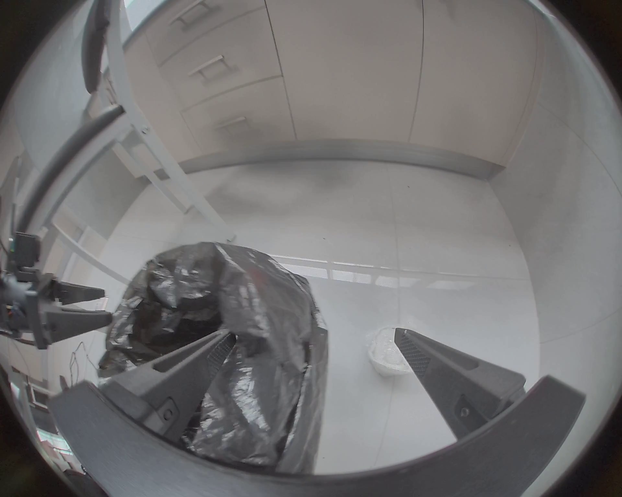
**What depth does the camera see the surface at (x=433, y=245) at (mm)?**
Depth: 375 millimetres.

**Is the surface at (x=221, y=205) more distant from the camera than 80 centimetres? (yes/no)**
no

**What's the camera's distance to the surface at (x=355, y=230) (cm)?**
It's 43.2 centimetres away.

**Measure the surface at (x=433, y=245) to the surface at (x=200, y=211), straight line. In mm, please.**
I'd say 592 millimetres.

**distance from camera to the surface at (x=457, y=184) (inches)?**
That's 18.8 inches.

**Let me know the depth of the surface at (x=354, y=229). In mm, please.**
That's 433 millimetres.

